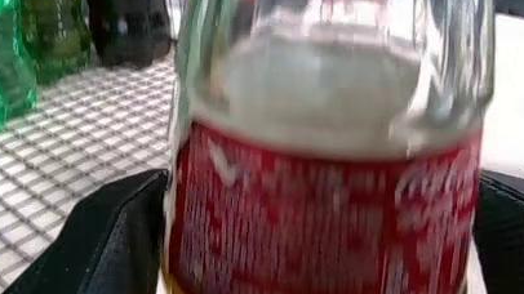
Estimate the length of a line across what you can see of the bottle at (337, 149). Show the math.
Real size ≈ 4.3 cm
Edges: (173, 137), (478, 160)
Size in the image = √((478 − 173)² + (160 − 137)²) = 306 px
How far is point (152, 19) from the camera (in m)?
0.375
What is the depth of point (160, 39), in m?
0.391
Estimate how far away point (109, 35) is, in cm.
36.8
